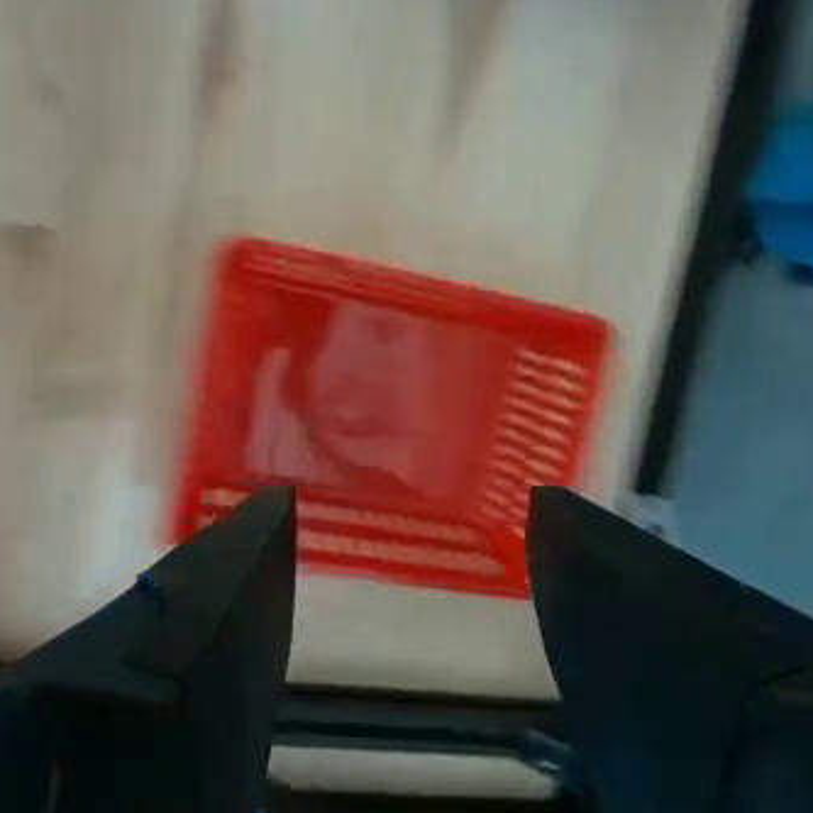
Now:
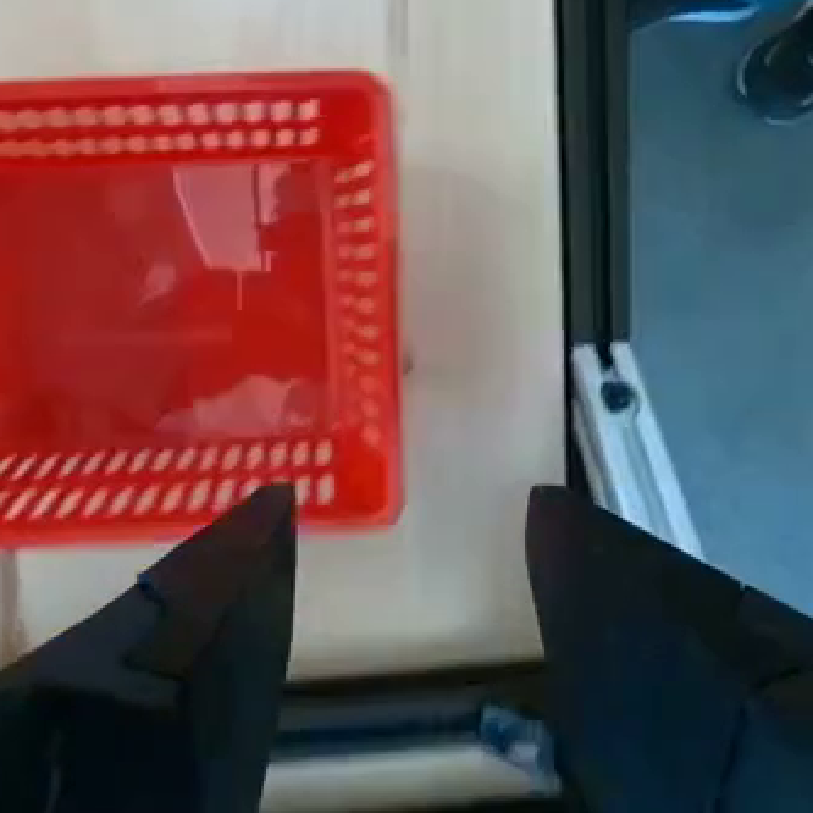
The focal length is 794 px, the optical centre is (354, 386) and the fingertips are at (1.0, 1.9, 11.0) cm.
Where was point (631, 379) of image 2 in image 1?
[666, 524]
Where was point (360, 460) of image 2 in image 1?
[507, 546]
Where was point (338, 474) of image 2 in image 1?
[487, 553]
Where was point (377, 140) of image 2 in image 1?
[596, 362]
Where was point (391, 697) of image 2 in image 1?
[468, 713]
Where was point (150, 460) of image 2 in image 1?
[352, 515]
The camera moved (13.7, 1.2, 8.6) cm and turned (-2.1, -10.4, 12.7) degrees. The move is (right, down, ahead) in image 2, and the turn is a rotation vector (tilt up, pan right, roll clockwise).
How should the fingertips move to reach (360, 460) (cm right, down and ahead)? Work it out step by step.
Match in image 1: (507, 546)
Lens distortion: small
Without the rotation = (507, 546) rotated by (2.1, 10.4, -12.7) degrees = (692, 469)
Parallax in x = 692 - 360 = 332 px
Pixels from centre = 692 - 354 = 338 px
Depth = (focal length * move right - pixels from centre * move ahead) / parallax = (794 * 13.7 - 338 * 8.6) / 332 = (10877.8 - 2906.8) / 332 = 7971 / 332 = 24.0 cm
Right of the camera = (x - centre x) * depth / focal length = (360 - 354) * 24.0 / 794 = 0.2 cm
Down from the camera = (y - centre y) * depth / focal length = (460 - 386) * 24.0 / 794 = 2.2 cm
From the fingertips = (right, down, depth) - fingertips = (0.2, 2.2, 24.0) - (1.0, 1.9, 11.0) = (-0.8, 0.3, 13.0) cm
Between the fingers? no
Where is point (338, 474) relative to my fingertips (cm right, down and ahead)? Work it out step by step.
Match in image 1: (487, 553)
Lens distortion: small
Without the rotation = (487, 553) rotated by (2.1, 10.4, -12.7) degrees = (672, 480)
Parallax in x = 672 - 338 = 334 px
Pixels from centre = 672 - 354 = 318 px
Depth = (focal length * move right - pixels from centre * move ahead) / parallax = (794 * 13.7 - 318 * 8.6) / 334 = (10877.8 - 2734.8) / 334 = 8143 / 334 = 24.4 cm
Right of the camera = (x - centre x) * depth / focal length = (338 - 354) * 24.4 / 794 = -0.5 cm
Down from the camera = (y - centre y) * depth / focal length = (474 - 386) * 24.4 / 794 = 2.7 cm
From the fingertips = (right, down, depth) - fingertips = (-0.5, 2.7, 24.4) - (1.0, 1.9, 11.0) = (-1.5, 0.8, 13.4) cm
Between the fingers? no
